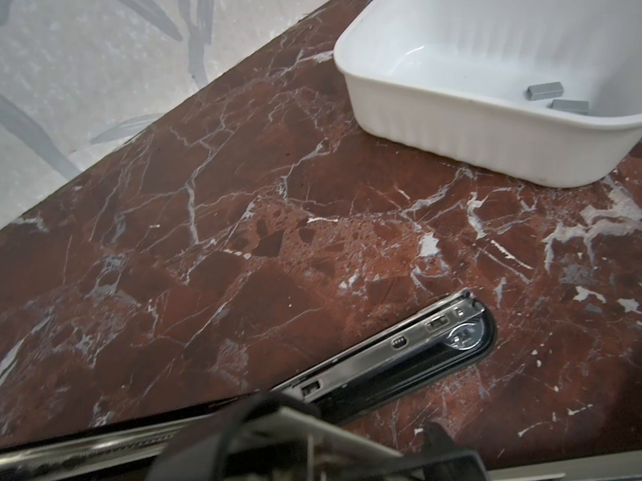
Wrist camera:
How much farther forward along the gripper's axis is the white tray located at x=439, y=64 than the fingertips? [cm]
Around 32.4 cm to go.
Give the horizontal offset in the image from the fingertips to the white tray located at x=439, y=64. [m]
It comes to 0.115 m to the right.
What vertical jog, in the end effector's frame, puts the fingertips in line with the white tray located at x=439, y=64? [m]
The gripper should go 0.126 m up.
